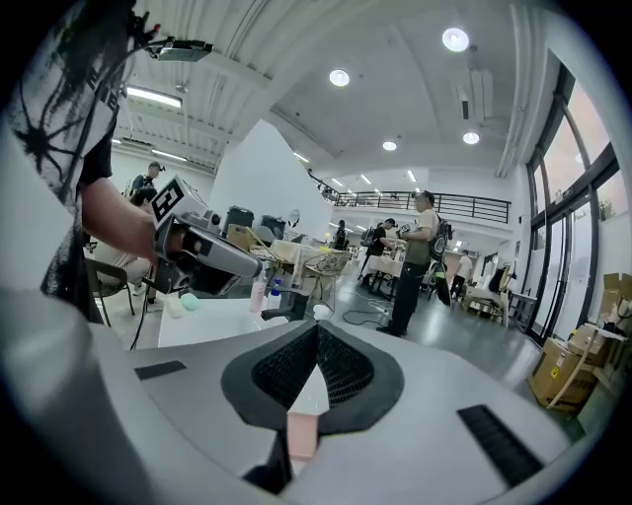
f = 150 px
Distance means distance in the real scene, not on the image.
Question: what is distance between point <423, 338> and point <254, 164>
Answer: My estimate is 4.36 m.

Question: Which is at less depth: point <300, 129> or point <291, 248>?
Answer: The closer one is point <291, 248>.

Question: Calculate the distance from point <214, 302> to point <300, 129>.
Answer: 7.36 m or so.

